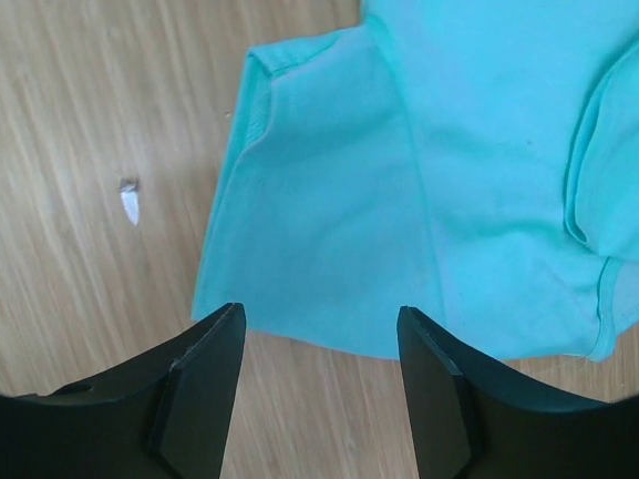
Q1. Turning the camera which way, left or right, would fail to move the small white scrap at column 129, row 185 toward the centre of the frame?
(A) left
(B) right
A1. (B) right

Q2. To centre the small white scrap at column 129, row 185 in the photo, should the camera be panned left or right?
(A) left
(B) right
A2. (A) left

